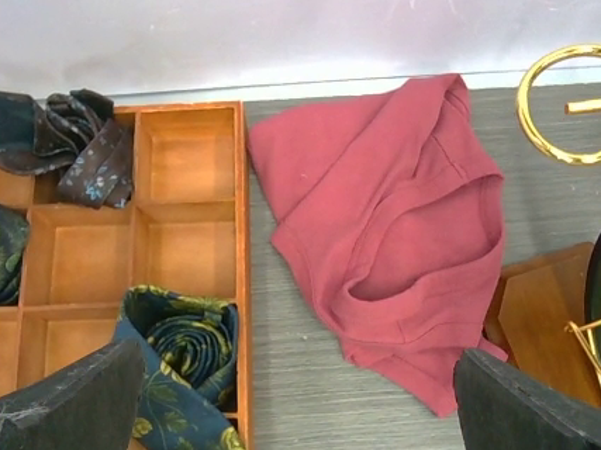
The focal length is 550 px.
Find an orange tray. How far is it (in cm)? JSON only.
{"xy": [179, 238], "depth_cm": 47.9}
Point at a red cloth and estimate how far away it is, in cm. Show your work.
Pixel: (382, 184)
Edges: (359, 97), (438, 414)
Apparent span = √((438 - 359)² + (414 - 97)²) = 327 px
Actual span ≈ 27.8 cm
Depth = focal length · actual span / apparent span = 550 · 27.8 / 327 = 46.8 cm
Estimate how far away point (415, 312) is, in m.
0.425
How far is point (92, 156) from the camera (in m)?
0.410
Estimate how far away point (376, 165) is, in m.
0.460
